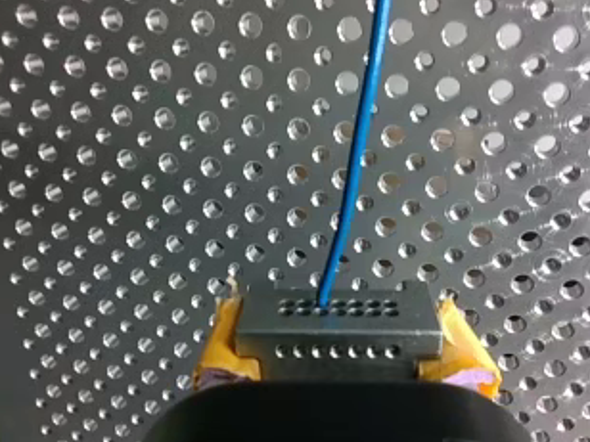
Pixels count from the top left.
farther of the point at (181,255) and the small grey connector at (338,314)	the point at (181,255)
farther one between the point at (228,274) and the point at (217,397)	the point at (228,274)
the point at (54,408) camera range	13.3 inches
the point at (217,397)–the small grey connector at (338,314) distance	1.8 inches
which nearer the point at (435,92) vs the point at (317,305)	the point at (317,305)
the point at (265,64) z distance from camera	9.4 inches
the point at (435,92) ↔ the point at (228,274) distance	5.0 inches
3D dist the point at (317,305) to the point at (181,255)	6.6 inches
